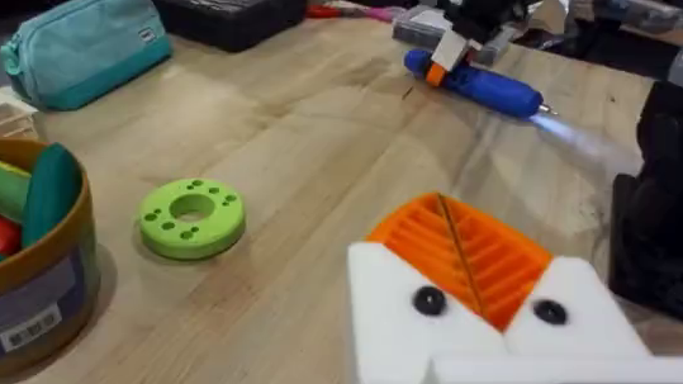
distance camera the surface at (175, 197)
About 400 mm.

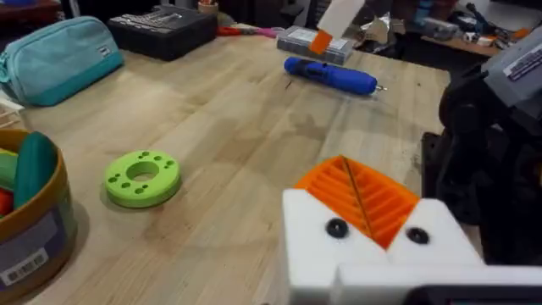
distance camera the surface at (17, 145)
About 293 mm.

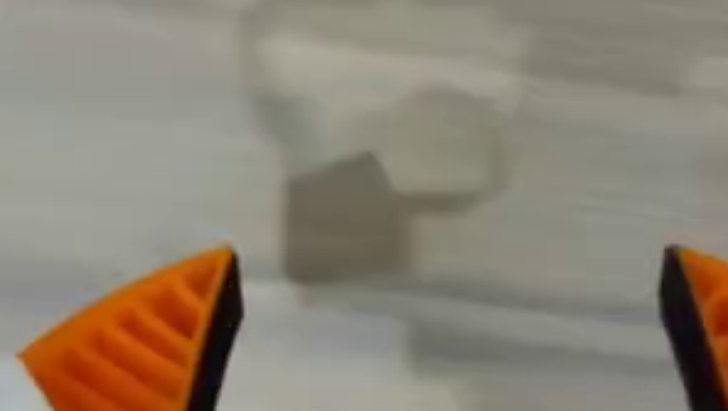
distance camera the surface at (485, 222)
About 343 mm.

